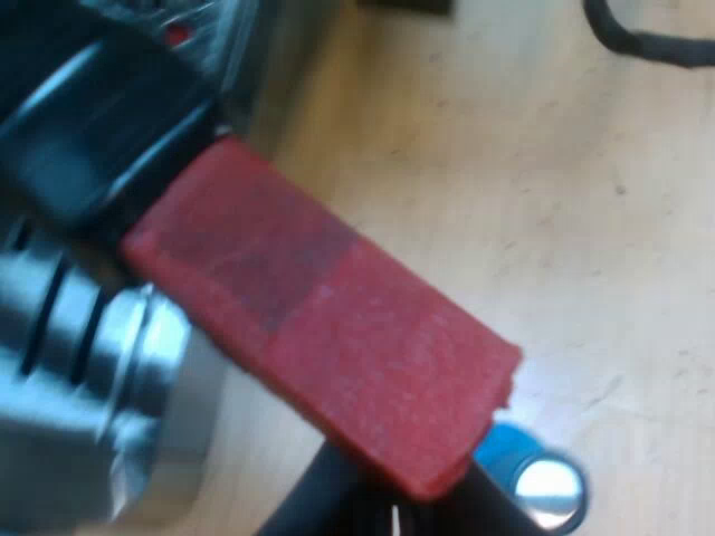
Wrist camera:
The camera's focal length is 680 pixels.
Given 10 centimeters, is the blue tamper at (x=536, y=479) nearer the camera than that? (Y/N) N.
is the wooden table at (x=536, y=201) further away than 18 centimeters from cam
(Y/N) Y.
How far back from the lens is the spot at pixel (x=489, y=340) (cm)? Digits only. 8.1
Tell me how far into the scene the spot at pixel (x=276, y=245) sits, measured from the camera. (Unit: cm) Digits only. 8.3
What's the z-distance of the spot at pixel (x=105, y=221) from the camera (cm)? Digits only. 8.3
